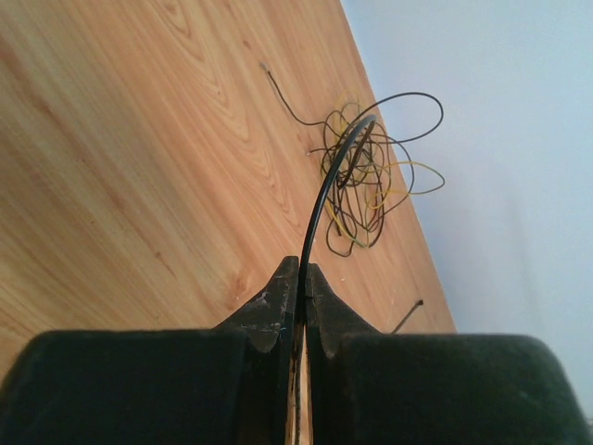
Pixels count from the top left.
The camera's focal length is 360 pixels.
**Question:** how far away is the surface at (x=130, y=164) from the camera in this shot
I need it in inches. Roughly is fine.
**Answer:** 8 inches

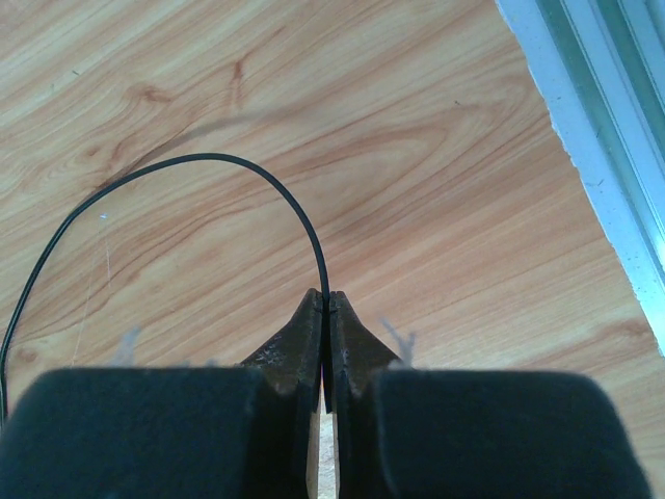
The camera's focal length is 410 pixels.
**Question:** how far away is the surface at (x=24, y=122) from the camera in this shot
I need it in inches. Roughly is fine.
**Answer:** 7 inches

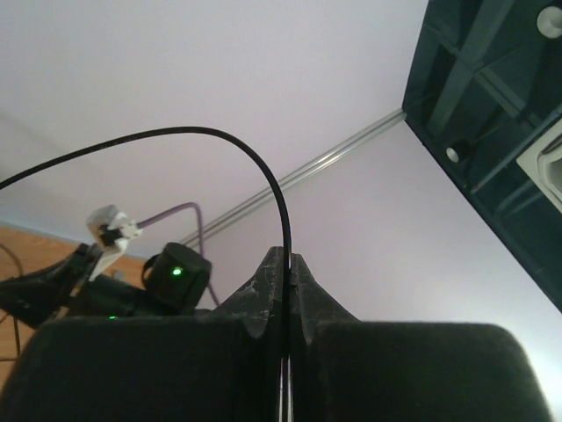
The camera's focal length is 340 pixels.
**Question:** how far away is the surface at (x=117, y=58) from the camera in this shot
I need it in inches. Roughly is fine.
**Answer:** 19 inches

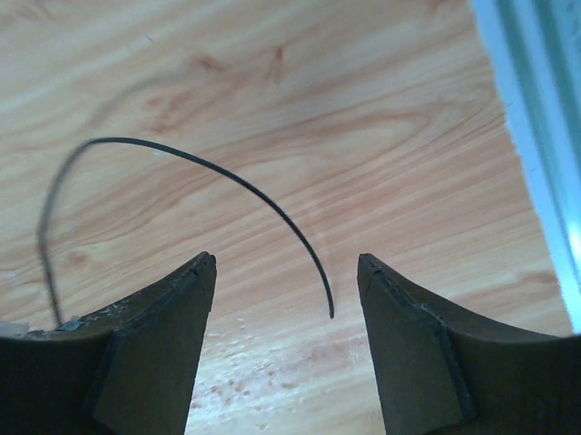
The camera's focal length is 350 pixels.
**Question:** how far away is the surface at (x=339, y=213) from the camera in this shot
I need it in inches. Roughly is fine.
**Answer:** 8 inches

